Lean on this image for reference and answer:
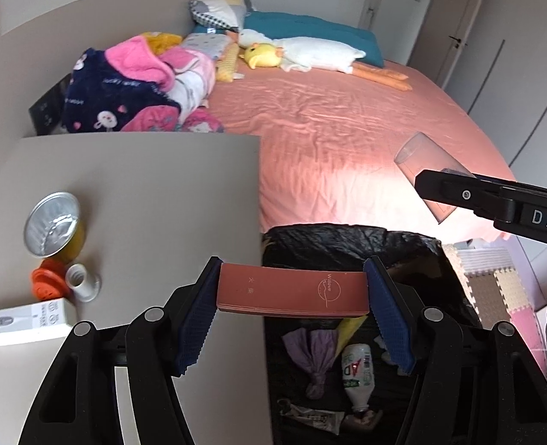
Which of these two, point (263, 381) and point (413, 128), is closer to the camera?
point (263, 381)

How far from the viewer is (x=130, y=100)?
0.43m

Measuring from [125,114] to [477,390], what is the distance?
23.51 inches

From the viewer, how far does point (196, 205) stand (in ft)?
0.95

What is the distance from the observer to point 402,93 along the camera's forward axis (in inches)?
51.22

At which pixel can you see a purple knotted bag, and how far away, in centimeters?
(316, 354), 45.2 centimeters

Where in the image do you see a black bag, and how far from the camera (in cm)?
(423, 247), 40.1 cm

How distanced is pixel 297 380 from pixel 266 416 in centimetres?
29.3

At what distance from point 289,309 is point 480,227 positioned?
144.4 centimetres

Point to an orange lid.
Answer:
(48, 284)

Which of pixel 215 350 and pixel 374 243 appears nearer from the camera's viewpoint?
pixel 215 350

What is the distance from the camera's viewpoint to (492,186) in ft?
0.31

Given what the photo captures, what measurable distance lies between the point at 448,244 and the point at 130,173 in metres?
1.40

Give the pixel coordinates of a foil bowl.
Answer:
(53,225)

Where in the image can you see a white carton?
(23,321)

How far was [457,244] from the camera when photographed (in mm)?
1257

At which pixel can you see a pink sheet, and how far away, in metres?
[337, 127], 0.960 metres

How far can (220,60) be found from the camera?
1.09m

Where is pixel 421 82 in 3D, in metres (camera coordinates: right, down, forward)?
(1.092, -1.033, 1.532)

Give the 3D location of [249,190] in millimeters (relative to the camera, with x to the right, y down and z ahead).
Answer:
(-28, -38, 313)

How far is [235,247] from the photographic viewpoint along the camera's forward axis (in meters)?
0.27

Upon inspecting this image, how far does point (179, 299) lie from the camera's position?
0.285 feet
